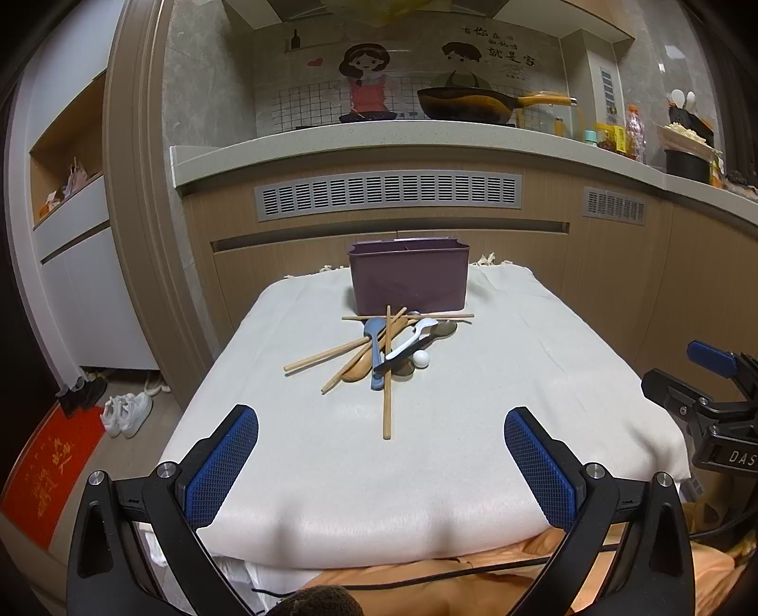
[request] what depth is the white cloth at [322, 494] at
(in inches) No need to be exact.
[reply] 8 inches
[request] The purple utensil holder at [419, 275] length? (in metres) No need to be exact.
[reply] 0.18 metres
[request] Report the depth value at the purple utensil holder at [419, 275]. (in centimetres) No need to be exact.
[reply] 44 centimetres
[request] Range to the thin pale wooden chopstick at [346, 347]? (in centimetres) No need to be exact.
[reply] 38 centimetres
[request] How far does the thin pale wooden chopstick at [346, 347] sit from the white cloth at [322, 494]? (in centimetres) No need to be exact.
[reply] 21 centimetres
